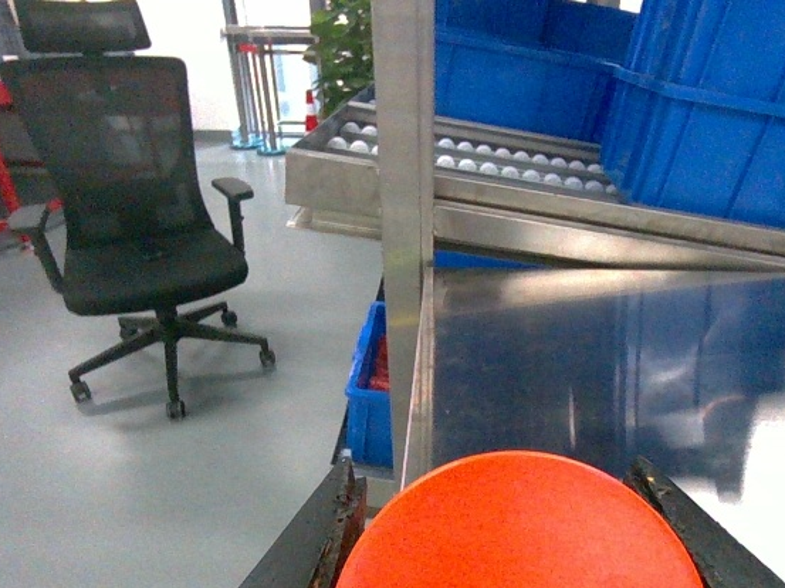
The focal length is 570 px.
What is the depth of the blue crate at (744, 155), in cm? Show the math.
Actual size ~ 15.6 cm
Endpoints: (732, 218), (756, 99)
Size in the image = sqrt((756 - 732)**2 + (218 - 99)**2) = 121 px
Depth = focal length * actual size / size in the image = 570 * 15.6 / 121 = 73.5 cm
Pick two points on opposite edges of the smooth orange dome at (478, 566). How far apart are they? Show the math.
Actual size ~ 4.4 cm
Endpoints: (345, 566), (693, 566)
Size in the image = 693 - 345 = 348 px
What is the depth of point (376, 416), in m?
0.99
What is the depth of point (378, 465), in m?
1.05
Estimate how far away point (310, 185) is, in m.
0.74
